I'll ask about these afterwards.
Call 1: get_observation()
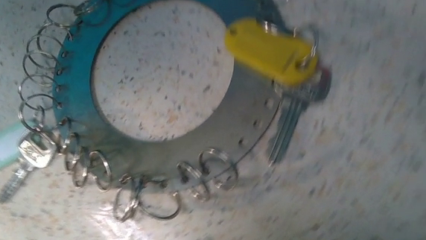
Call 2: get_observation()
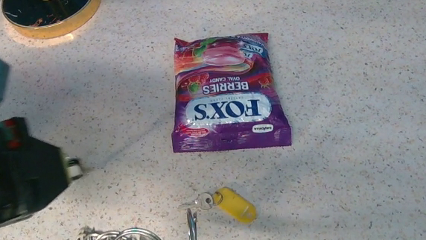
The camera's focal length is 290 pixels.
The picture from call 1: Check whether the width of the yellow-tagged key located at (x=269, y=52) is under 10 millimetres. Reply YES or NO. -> NO.
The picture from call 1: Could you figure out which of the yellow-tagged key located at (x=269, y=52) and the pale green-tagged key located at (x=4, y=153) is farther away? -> The pale green-tagged key.
